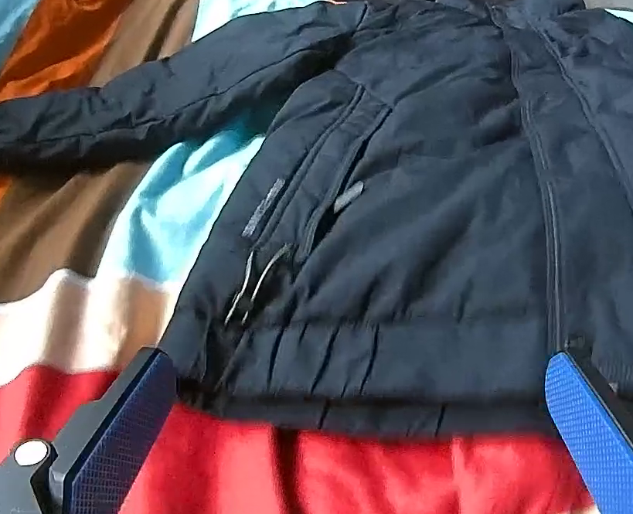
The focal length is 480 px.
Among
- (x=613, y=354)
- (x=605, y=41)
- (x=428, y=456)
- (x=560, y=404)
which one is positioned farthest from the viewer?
(x=605, y=41)

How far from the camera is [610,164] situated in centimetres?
22.2

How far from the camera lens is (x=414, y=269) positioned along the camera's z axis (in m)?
0.217

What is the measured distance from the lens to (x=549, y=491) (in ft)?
0.547

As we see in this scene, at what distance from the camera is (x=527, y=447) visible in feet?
0.597

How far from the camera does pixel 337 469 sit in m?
0.197

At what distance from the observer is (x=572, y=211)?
0.208 metres

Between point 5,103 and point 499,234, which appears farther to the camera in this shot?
point 5,103

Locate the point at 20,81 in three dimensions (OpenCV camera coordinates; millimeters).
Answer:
(-383, -211, 487)

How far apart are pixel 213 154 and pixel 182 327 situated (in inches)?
7.38

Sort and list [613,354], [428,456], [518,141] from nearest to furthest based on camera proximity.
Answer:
[613,354]
[428,456]
[518,141]

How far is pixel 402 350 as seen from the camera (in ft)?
0.665

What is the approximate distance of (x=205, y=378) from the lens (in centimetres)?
21.8

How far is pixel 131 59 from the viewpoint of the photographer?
1.581 ft

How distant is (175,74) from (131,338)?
28.1cm

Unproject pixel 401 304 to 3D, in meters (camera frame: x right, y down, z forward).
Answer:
(0.038, 0.022, 0.211)

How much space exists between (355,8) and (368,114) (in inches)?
6.86

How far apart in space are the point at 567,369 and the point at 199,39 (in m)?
0.459

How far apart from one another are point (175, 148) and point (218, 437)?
260 millimetres

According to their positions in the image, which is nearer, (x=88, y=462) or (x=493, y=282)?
(x=88, y=462)

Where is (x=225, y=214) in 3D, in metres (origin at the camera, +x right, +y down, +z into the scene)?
(-0.055, -0.025, 0.279)

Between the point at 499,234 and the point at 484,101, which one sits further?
the point at 484,101

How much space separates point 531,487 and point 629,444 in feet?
0.404
